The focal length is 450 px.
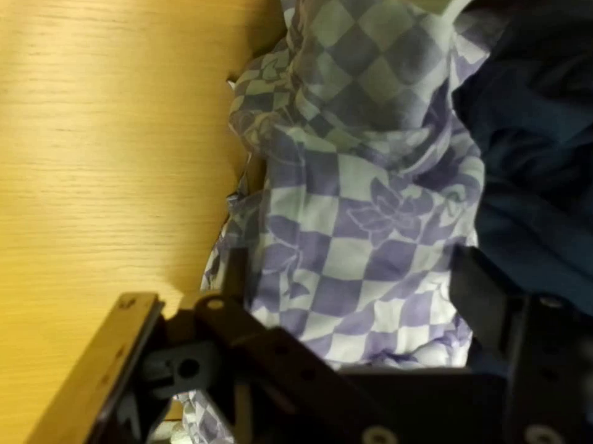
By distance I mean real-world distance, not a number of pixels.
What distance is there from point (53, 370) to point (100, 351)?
1.068 ft

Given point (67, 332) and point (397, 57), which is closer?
point (397, 57)

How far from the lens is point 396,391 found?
0.091 m

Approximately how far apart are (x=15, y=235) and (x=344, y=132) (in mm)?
258

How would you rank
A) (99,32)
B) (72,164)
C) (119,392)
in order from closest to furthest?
(119,392) → (99,32) → (72,164)

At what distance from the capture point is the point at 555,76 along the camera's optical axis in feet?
0.667

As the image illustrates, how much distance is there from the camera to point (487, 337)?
0.145 metres

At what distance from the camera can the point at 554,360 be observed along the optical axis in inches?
3.68

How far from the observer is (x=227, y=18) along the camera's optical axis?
0.899 feet

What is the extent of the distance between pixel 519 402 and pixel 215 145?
0.864ft

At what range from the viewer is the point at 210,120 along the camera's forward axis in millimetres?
301

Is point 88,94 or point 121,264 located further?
point 121,264

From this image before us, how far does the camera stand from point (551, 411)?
7.7cm

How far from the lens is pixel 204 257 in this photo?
35.0 cm

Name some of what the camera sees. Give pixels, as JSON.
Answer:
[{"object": "purple-and-white checkered cloth", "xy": [361, 246]}]

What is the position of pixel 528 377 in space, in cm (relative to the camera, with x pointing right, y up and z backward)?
(4.3, -2.9, -8.7)

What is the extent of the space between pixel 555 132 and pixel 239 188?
0.194 m

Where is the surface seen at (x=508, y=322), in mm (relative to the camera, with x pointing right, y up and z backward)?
(61, -29, -134)
